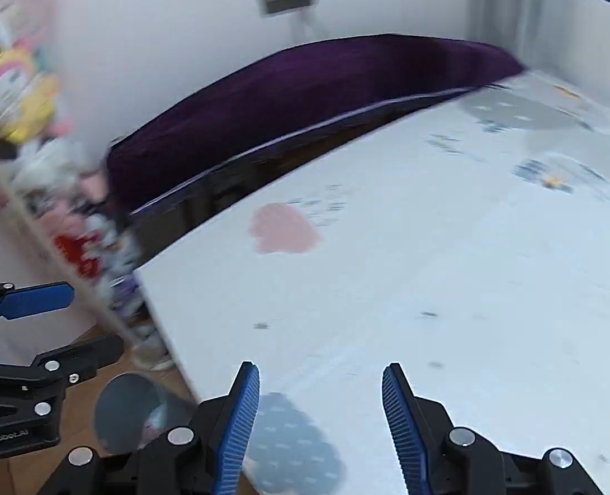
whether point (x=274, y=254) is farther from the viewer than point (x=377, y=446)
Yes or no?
Yes.
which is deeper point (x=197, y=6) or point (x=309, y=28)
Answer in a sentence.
Point (x=309, y=28) is farther.
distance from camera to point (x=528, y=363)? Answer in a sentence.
It's 40.6 centimetres away.
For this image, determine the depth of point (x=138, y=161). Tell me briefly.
Close to 69.8 centimetres.
